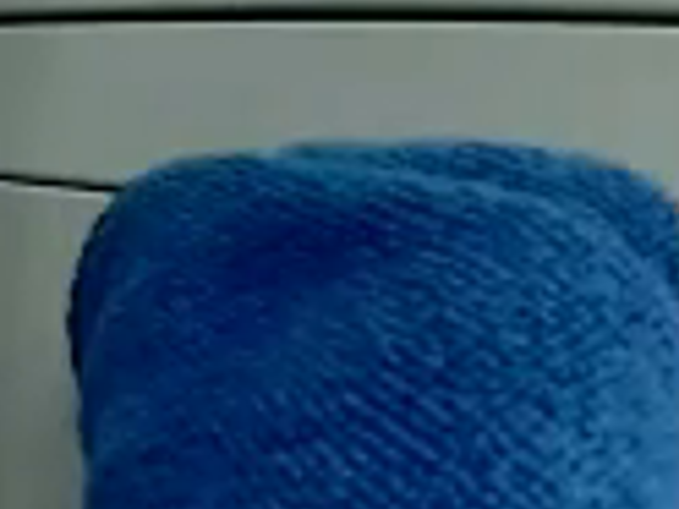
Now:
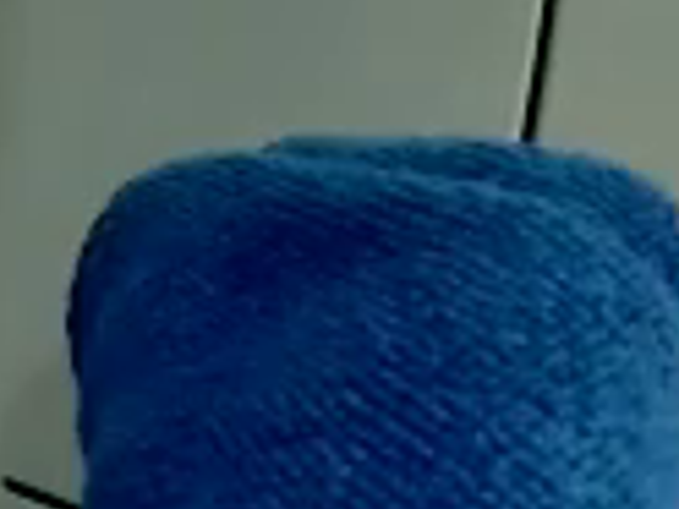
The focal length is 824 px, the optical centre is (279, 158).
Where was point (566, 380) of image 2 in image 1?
on the gripper
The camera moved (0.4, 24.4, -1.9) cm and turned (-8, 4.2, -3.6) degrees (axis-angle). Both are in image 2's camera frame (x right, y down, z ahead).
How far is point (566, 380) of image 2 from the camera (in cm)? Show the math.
In image 1: it moves with the camera, so can't triangulate
Depth by eye ≈ 6.5 cm
